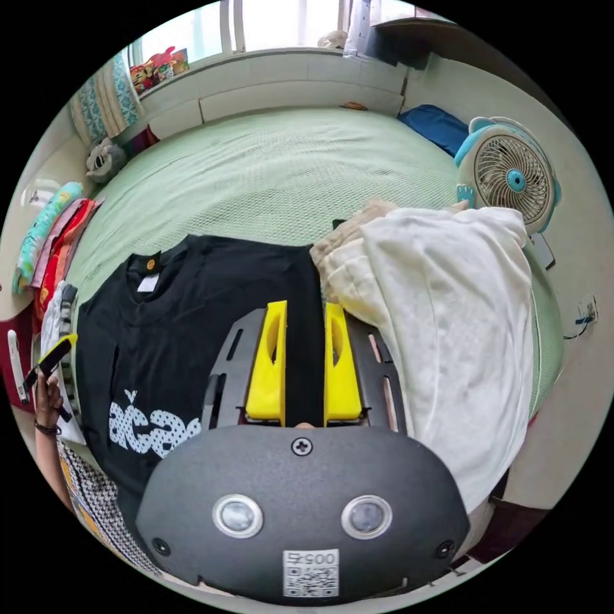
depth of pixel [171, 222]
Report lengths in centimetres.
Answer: Looks like 26.1 centimetres.
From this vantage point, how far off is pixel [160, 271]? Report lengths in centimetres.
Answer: The depth is 22.6 centimetres.
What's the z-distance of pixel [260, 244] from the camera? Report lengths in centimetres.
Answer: The camera is 23.2 centimetres from pixel [260, 244].
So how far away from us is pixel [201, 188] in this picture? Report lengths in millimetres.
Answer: 296 millimetres, roughly.
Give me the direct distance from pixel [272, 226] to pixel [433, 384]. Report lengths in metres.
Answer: Roughly 0.272 metres.
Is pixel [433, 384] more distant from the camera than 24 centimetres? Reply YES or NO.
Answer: NO
